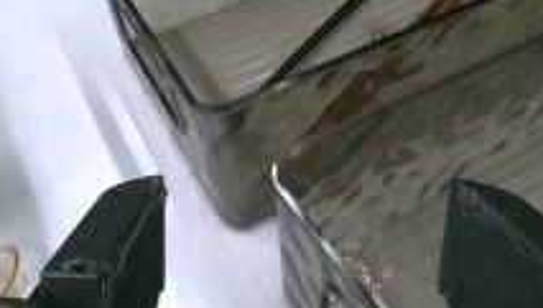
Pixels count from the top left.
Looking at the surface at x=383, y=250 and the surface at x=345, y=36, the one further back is the surface at x=345, y=36.
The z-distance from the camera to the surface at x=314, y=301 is 180 mm.
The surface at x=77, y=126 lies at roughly 290 mm from the camera.
